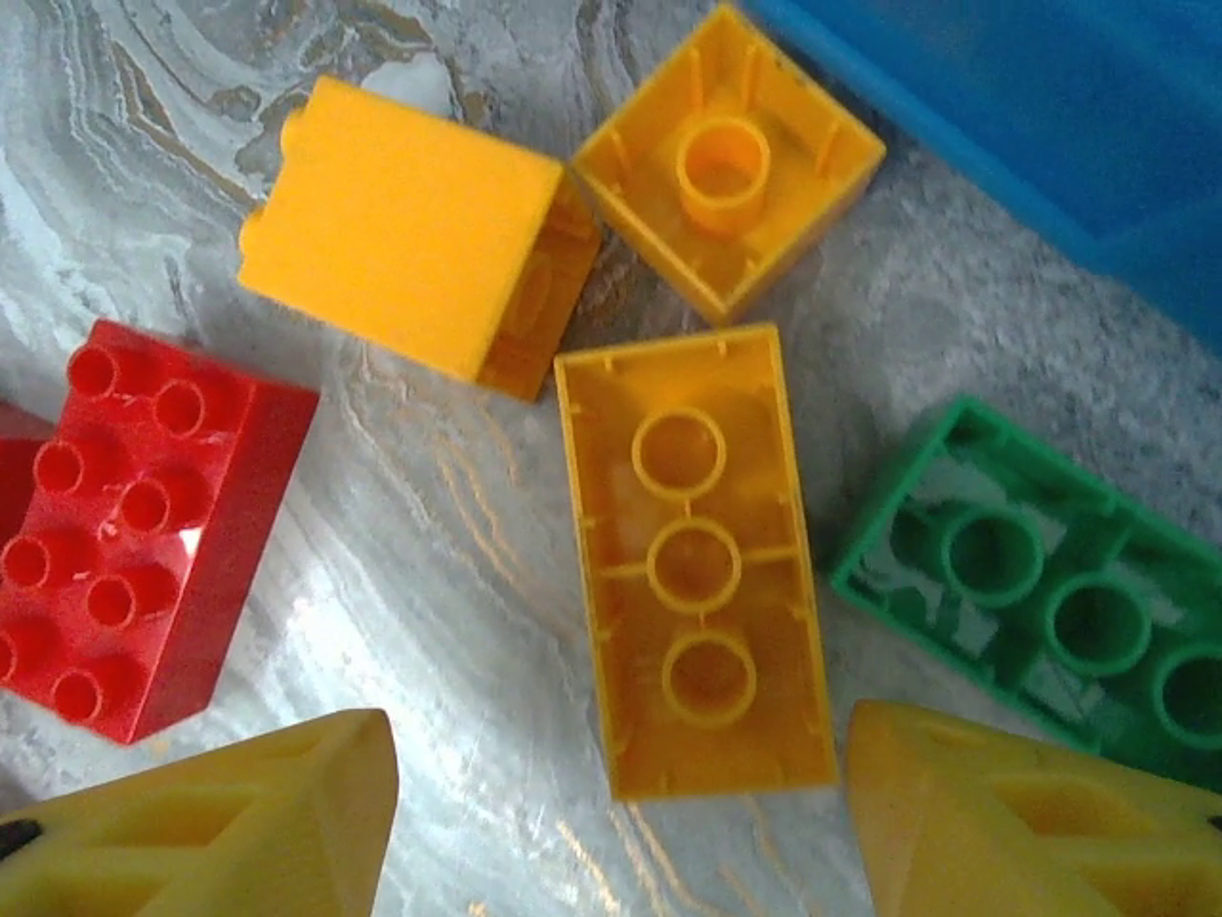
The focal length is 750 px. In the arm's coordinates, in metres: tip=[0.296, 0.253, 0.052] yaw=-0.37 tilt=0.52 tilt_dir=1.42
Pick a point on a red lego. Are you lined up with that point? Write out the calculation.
Red lego: pixel (134, 524)
Where the gripper would land: (632, 712)
Offset right in the picture: about -0.078 m
Offset up in the picture: about 0.029 m
Picture right, in the arm's axes = (cos(yaw), sin(yaw)) = (cos(-0.37), sin(-0.37)) = (0.932, -0.362)
Picture up, in the arm's axes = (-sin(yaw), cos(yaw)) = (0.362, 0.932)
Move = offset right * picture right + offset up * picture up = -0.078 * (0.932, -0.362) + 0.029 * (0.362, 0.932) = (-0.062, 0.055) m
Target = tip + move = (0.296, 0.253) + (-0.062, 0.055) = (0.234, 0.308) m
Length of the move = sqrt((-0.062)^2 + 0.055^2) = 0.083 m
Lined up (within 0.02 m)? 0.083 >= 0.02, so no
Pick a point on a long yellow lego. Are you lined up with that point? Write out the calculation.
Long yellow lego: pixel (697, 554)
Where the gripper would land: (632, 712)
Offset right in the picture: about 0.009 m
Offset up in the picture: about 0.023 m
Picture right, in the arm's axes = (cos(yaw), sin(yaw)) = (cos(-0.37), sin(-0.37)) = (0.932, -0.362)
Picture up, in the arm's axes = (-sin(yaw), cos(yaw)) = (0.362, 0.932)
Move = offset right * picture right + offset up * picture up = 0.009 * (0.932, -0.362) + 0.023 * (0.362, 0.932) = (0.017, 0.018) m
Target = tip + move = (0.296, 0.253) + (0.017, 0.018) = (0.313, 0.271) m
Length of the move = sqrt(0.017^2 + 0.018^2) = 0.025 m
Lined up (within 0.02 m)? 0.025 >= 0.02, so no
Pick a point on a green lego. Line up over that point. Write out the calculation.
Green lego: pixel (1049, 593)
Where the gripper would land: (632, 712)
Offset right in the picture: about 0.057 m
Offset up in the picture: about 0.017 m
Picture right, in the arm's axes = (cos(yaw), sin(yaw)) = (cos(-0.37), sin(-0.37)) = (0.932, -0.362)
Picture up, in the arm's axes = (-sin(yaw), cos(yaw)) = (0.362, 0.932)
Move = offset right * picture right + offset up * picture up = 0.057 * (0.932, -0.362) + 0.017 * (0.362, 0.932) = (0.059, -0.005) m
Target = tip + move = (0.296, 0.253) + (0.059, -0.005) = (0.355, 0.248) m
Length of the move = sqrt(0.059^2 + (-0.005)^2) = 0.059 m
Lined up already (within 0.02 m)? 0.059 >= 0.02, so no
